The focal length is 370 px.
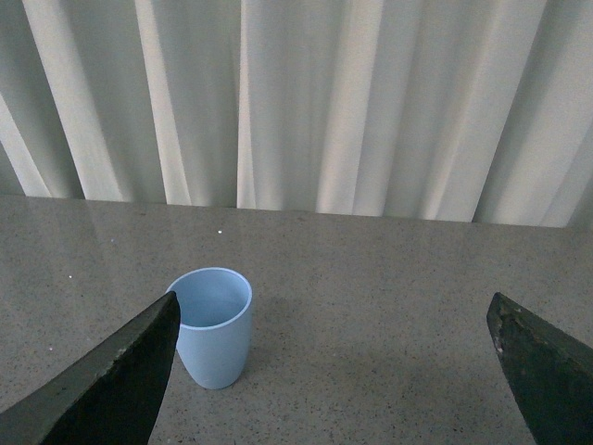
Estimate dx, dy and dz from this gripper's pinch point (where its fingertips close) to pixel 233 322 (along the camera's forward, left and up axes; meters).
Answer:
(0.212, 0.062, -0.059)

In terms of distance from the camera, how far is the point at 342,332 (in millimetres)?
436

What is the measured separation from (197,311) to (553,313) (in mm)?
442

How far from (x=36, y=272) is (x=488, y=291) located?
24.97 inches

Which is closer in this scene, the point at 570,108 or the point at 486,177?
the point at 570,108

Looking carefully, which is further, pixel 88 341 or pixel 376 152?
pixel 376 152

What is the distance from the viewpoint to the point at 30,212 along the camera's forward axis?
0.664m

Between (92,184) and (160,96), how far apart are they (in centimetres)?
24.7

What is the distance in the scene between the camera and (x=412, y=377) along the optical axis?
383 mm

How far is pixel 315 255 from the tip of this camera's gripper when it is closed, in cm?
46.8

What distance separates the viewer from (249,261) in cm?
55.0

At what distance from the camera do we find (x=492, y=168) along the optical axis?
0.633 metres

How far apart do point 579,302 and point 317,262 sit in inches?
14.06

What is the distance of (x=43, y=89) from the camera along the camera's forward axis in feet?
2.014

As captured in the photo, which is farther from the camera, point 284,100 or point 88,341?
point 284,100

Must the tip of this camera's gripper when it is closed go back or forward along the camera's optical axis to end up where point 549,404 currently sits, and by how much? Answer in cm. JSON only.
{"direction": "back", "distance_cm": 2.3}

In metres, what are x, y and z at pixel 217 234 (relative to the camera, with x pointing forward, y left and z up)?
(0.614, 0.130, -0.010)

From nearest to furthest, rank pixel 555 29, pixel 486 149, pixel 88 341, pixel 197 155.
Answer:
1. pixel 88 341
2. pixel 555 29
3. pixel 486 149
4. pixel 197 155

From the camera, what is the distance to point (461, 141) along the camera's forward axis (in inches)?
22.62

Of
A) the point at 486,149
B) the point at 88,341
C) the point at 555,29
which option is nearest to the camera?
the point at 88,341

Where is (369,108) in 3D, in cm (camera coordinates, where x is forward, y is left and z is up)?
(56.4, -11.2, 18.3)

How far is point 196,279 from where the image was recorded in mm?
368

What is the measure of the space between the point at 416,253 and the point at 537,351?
0.519 m

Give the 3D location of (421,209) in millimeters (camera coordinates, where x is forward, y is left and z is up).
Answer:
(689, -233, 33)

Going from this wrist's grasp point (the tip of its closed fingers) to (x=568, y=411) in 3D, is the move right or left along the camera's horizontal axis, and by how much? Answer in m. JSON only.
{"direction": "right", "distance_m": 0.046}

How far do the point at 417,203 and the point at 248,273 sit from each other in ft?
1.154

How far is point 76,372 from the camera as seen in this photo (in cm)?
6.8
